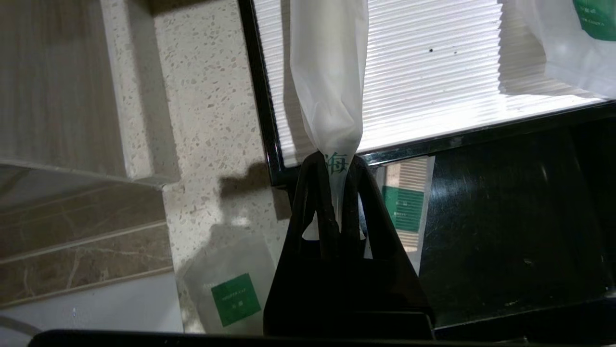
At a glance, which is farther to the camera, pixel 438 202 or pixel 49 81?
pixel 438 202

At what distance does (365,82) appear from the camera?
178 millimetres

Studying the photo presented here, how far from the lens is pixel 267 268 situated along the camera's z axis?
9.13 inches

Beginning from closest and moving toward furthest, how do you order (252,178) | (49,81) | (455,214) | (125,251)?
(49,81) → (455,214) → (252,178) → (125,251)

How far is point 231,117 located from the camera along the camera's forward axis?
0.258 m

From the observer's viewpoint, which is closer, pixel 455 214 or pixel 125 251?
pixel 455 214

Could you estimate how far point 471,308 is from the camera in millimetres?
210

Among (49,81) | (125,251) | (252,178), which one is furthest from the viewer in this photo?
(125,251)

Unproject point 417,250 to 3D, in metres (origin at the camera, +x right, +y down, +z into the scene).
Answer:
(0.076, 0.050, 0.216)

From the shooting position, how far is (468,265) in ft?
0.701

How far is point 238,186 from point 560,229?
232 millimetres

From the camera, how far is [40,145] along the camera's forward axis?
14.4cm

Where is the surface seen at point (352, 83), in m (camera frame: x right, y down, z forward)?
(0.017, -0.036, 0.121)

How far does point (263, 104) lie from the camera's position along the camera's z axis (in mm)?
187

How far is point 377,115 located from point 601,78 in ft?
0.380

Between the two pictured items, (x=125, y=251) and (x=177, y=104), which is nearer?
(x=177, y=104)

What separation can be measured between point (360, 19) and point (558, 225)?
19.7 centimetres

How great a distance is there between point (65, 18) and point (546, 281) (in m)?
0.347

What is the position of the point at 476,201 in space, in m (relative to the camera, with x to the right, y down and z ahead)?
(0.118, 0.017, 0.217)

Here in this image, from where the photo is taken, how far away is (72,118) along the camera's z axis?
17.0 cm

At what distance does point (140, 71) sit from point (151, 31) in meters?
0.059

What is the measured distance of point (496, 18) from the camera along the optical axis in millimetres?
176

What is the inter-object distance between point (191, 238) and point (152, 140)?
0.080 m
